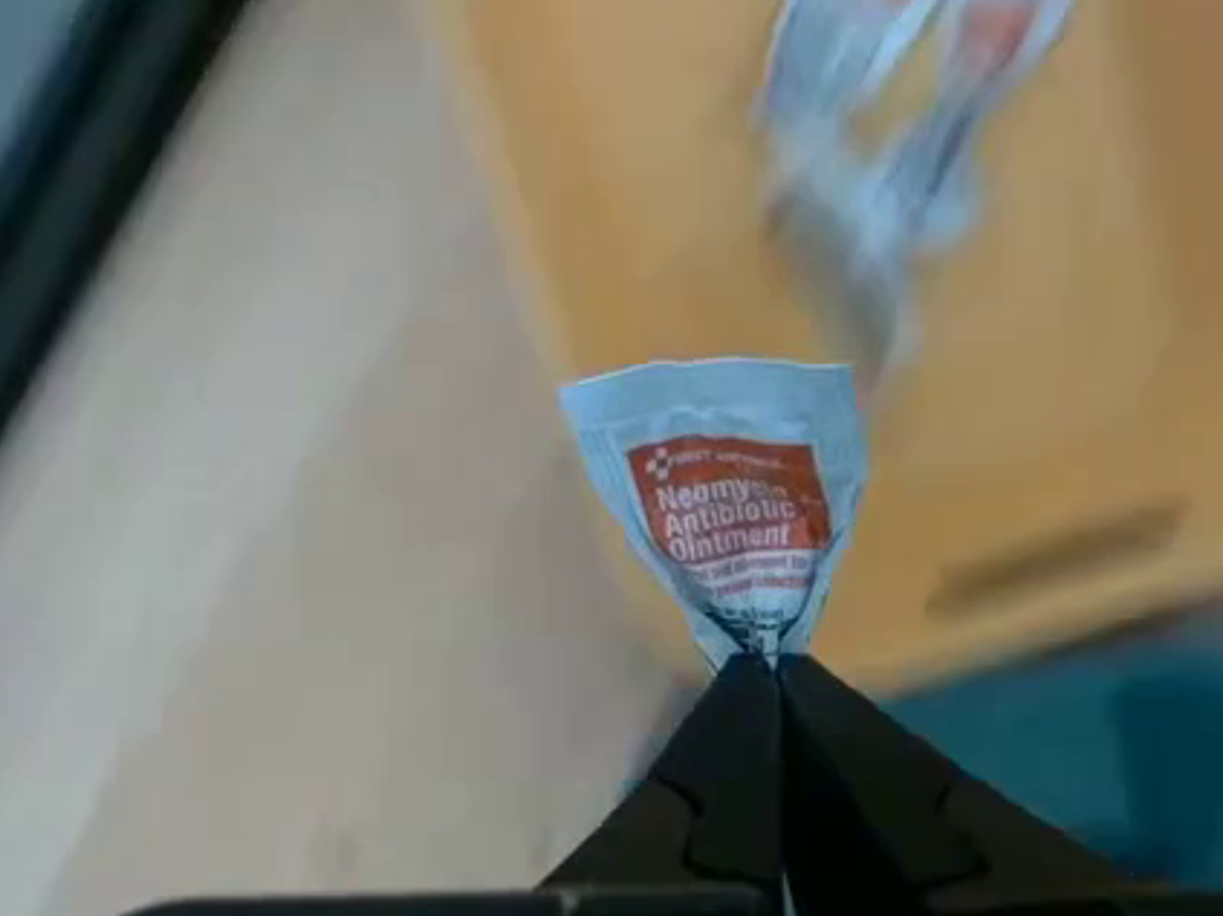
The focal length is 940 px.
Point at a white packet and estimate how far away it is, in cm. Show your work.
Position in the image: (730, 512)
Edges: (702, 362), (753, 649)
Span in the image = sqrt((753 - 702)^2 + (649 - 362)^2) = 291 px
Real span ≈ 3.3 cm
Depth = focal length * real span / span in the image = 940 * 3.3 / 291 = 10.7 cm
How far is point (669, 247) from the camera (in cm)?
21.5
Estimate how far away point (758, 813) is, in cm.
6.8
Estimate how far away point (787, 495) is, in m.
0.106
